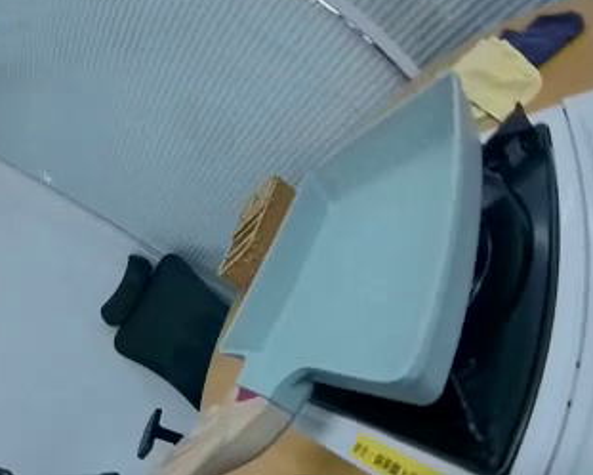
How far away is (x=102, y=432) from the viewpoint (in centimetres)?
78.1

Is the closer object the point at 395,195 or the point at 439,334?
the point at 439,334

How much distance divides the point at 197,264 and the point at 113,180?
491mm

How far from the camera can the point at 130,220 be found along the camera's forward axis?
3.556 feet

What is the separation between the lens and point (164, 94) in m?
0.782

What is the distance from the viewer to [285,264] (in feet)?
0.800

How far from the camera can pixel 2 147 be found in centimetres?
86.0

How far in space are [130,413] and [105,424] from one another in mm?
117

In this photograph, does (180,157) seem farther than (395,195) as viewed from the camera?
Yes

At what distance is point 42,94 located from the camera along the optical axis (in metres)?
0.748

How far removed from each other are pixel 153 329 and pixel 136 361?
16.5 centimetres

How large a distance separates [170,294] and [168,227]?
0.272 m

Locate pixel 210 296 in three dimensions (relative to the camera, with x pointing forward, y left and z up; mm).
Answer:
(1081, 329, -224)

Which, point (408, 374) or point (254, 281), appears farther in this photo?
point (254, 281)

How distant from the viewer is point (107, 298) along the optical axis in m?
1.029

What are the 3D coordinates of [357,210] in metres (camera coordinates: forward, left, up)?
(0.239, -0.047, 0.021)

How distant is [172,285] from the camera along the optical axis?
1.062 metres
